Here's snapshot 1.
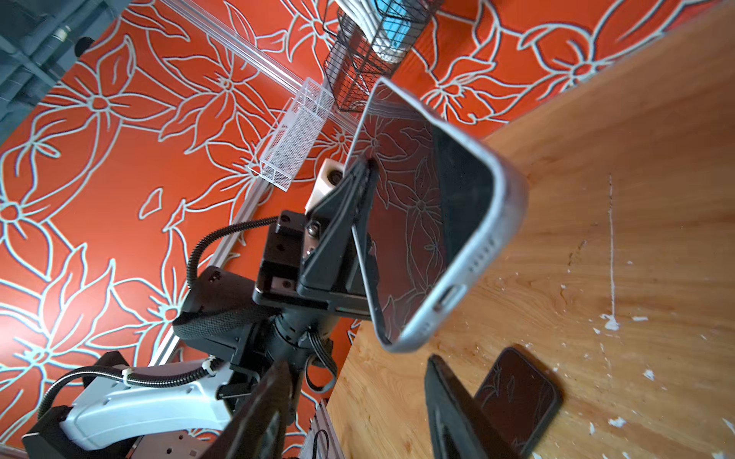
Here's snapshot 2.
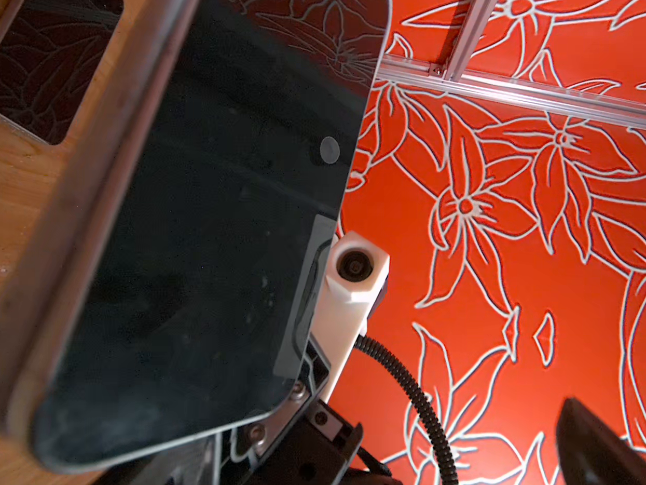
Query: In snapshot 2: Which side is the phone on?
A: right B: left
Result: B
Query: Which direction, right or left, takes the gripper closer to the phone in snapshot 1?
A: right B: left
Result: A
